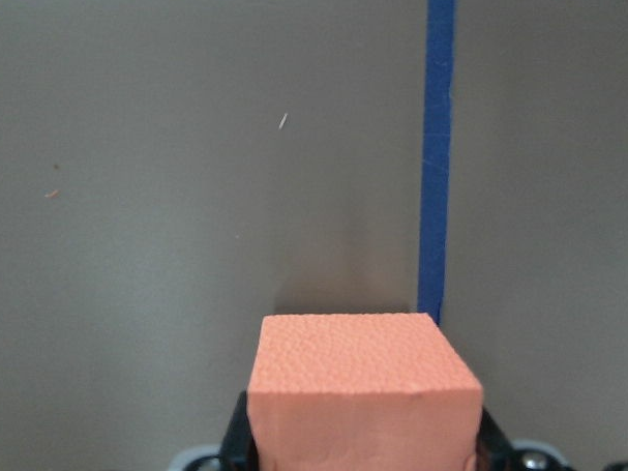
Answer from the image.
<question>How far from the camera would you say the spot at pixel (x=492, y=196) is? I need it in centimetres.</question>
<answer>17.5 centimetres</answer>
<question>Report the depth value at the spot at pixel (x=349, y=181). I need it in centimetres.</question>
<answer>17.5 centimetres</answer>
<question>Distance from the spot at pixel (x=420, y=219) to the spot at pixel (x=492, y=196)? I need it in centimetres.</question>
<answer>2.8 centimetres</answer>
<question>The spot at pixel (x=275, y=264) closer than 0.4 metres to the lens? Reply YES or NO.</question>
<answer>YES</answer>
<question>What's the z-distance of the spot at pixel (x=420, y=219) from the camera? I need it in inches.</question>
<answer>7.0 inches</answer>
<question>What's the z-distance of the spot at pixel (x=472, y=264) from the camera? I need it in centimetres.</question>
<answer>17.8 centimetres</answer>
